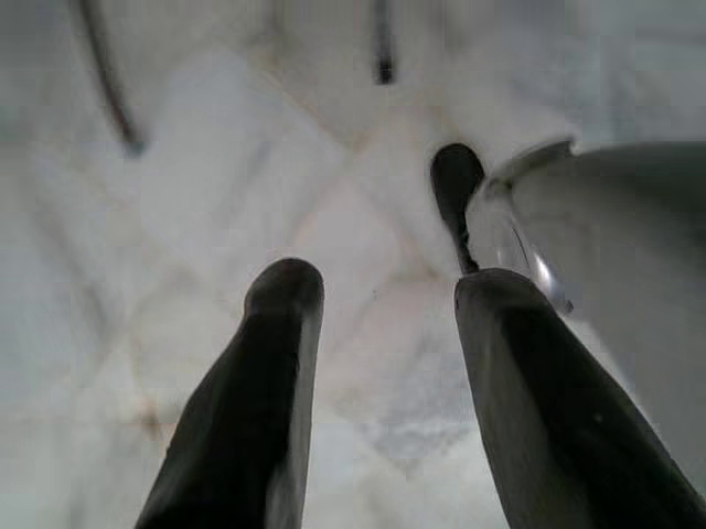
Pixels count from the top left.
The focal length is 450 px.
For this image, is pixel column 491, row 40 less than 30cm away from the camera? No
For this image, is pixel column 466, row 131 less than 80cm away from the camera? Yes
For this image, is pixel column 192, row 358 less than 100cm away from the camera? Yes
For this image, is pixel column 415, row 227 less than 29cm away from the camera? No
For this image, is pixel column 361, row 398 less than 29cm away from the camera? No
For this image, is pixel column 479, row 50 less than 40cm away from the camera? No
